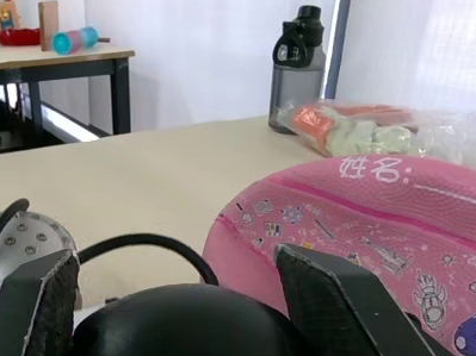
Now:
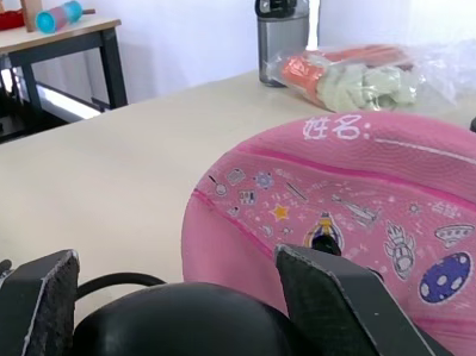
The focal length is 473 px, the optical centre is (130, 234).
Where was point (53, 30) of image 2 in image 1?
[67, 52]
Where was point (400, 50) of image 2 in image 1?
[408, 113]
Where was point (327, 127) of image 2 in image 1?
[365, 168]
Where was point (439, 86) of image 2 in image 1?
[447, 150]
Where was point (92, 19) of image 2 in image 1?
[107, 47]
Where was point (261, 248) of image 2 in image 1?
hidden
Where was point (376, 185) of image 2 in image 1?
[410, 231]
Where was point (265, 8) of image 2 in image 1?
[282, 57]
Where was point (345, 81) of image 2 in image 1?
[355, 135]
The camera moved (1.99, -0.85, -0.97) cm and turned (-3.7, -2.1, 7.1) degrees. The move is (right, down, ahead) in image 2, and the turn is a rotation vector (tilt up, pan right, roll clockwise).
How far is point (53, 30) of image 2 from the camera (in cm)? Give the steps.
Match in image 1: (67, 52)
Lens distortion: small
With the camera's turn undone = (67, 52) rotated by (3.7, 2.1, -7.1) degrees = (59, 26)
Parallax in x = 59 - 53 = 6 px, too small to triangulate
Depth by eye ~ 140.6 cm
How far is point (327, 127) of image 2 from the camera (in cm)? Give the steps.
Match in image 1: (365, 168)
Lens distortion: small
With the camera's turn undone = (365, 168) rotated by (3.7, 2.1, -7.1) degrees = (378, 104)
Parallax in x = 378 - 327 = 51 px
Pixels from centre = 378 - 130 = 248 px
Depth = (focal length * move right - pixels from centre * move ahead) / parallax = (473 * 1.99 - 248 * (-0.97)) / 51 = (941.27 - (-240.56)) / 51 = 1181.83 / 51 = 23.2 cm
